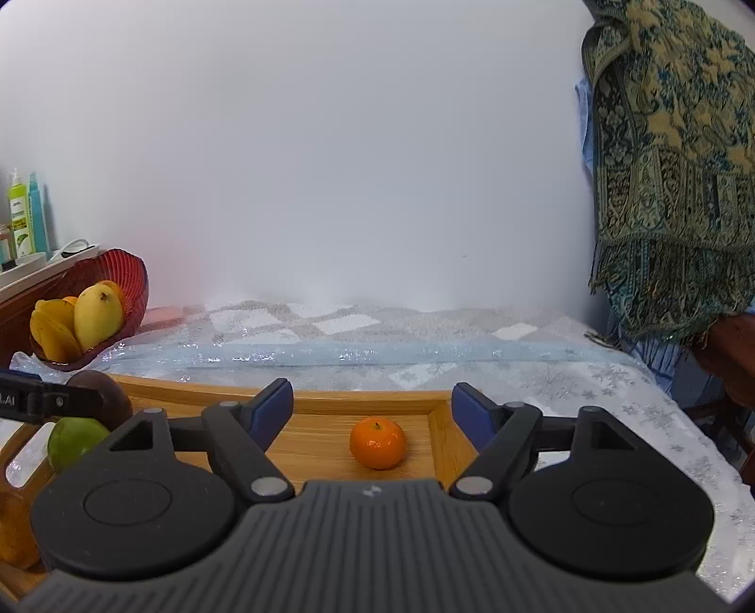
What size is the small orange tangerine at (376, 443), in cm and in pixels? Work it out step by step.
Physical size ≈ 3.7 cm
Edge pixels: (349, 443), (406, 443)
Apparent size = 406 - 349 = 57 px
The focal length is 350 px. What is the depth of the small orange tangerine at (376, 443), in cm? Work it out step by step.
Depth = focal length · physical size / apparent size = 350 · 3.7 / 57 = 22.7 cm
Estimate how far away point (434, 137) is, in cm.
49.3
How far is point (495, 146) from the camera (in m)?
0.49
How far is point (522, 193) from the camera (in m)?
0.52
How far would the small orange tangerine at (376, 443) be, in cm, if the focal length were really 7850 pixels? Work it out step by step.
Depth = focal length · physical size / apparent size = 7850 · 3.7 / 57 = 509.6 cm
